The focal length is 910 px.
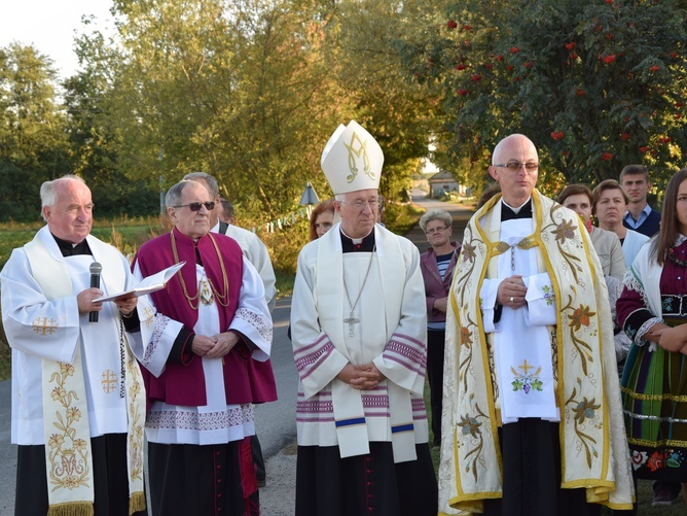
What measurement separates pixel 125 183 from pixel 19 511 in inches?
2237

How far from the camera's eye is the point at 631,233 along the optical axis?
256 inches

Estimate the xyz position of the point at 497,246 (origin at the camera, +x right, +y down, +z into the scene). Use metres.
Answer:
(0.84, -0.06, 4.95)

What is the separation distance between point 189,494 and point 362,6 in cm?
2115

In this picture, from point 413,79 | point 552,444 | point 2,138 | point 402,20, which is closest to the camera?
point 552,444

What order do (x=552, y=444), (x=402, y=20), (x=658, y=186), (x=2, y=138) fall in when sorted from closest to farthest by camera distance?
1. (x=552, y=444)
2. (x=658, y=186)
3. (x=402, y=20)
4. (x=2, y=138)

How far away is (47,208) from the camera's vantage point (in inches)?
192

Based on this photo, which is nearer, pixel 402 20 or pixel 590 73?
pixel 590 73

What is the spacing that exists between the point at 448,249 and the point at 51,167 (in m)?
55.7

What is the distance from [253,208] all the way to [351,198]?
19.5 metres

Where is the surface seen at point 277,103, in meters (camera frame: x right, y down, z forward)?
(-1.77, -4.11, 24.18)

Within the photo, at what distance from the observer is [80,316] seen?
4837 millimetres

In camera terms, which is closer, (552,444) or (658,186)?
(552,444)

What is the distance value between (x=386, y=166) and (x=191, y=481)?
111ft

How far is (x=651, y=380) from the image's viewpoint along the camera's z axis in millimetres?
4925

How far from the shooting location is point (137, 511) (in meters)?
4.96

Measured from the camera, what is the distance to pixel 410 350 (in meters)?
5.03

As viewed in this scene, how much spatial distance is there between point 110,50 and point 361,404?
2071cm

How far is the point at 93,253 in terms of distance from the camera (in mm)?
5060

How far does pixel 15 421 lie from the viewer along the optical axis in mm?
4809

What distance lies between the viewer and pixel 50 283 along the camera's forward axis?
4.85 meters

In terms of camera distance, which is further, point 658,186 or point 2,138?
point 2,138

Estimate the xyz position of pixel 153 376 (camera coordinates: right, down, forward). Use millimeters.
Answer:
(-1091, 680, 5212)
